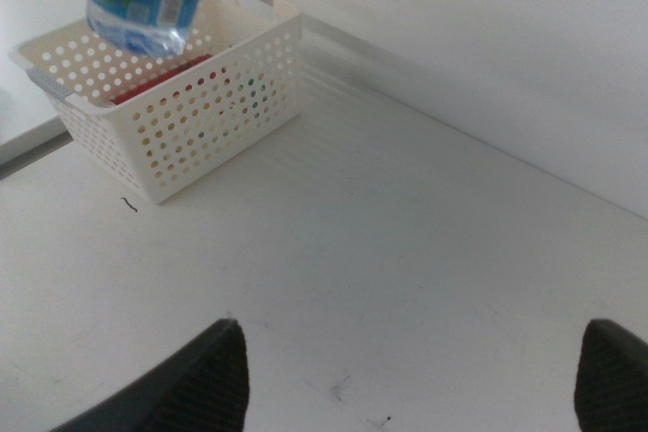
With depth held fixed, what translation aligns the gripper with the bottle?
left by 6.1 inches, then up by 2.6 inches

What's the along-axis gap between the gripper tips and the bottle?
10.0 inches

